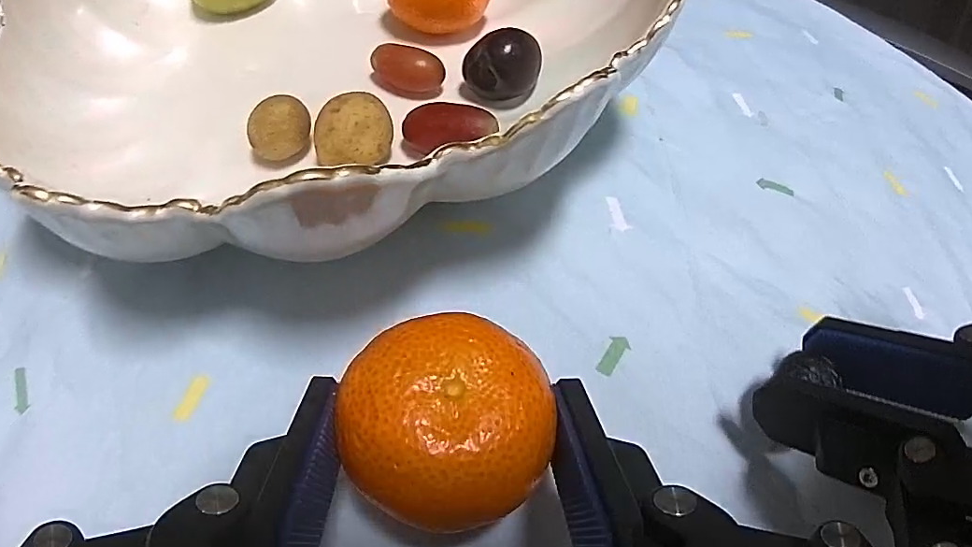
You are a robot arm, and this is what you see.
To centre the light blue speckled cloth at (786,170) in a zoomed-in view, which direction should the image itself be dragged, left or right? left
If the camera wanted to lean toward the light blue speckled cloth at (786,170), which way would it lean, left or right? right
